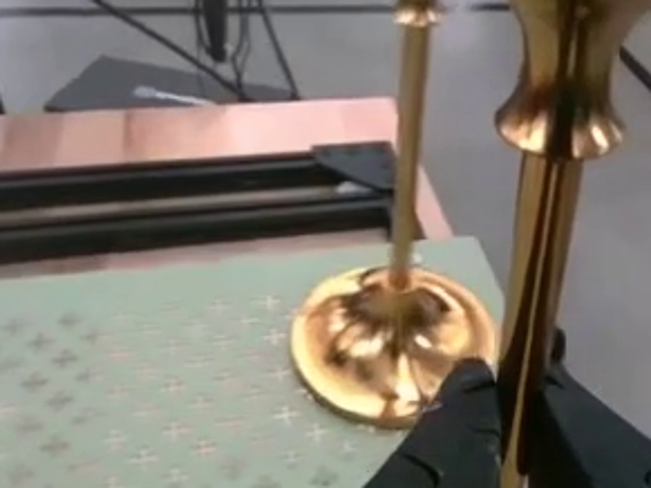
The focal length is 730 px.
- Which has the lower depth value, pixel (19, 166) or pixel (616, 211)?
- Pixel (19, 166).
- checking depth order, pixel (256, 271) or pixel (282, 14) nearer the camera?
- Pixel (256, 271).
- Is the distance from the camera to pixel (119, 238) greater than the distance to pixel (305, 294)? Return a boolean.
- True
- Find the depth of pixel (298, 200). Write numbers in words.
- Twenty inches.
